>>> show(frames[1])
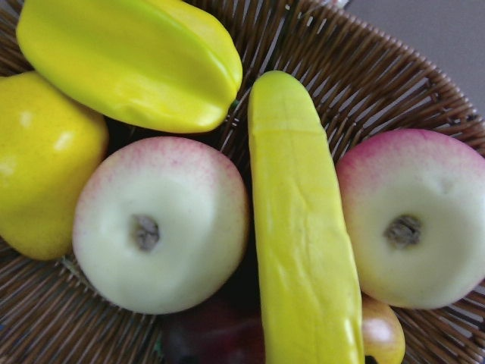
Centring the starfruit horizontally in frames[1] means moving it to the right.
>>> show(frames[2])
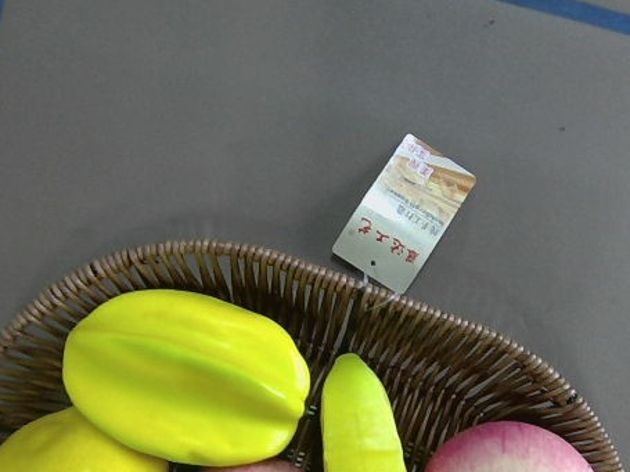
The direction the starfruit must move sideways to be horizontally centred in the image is right.
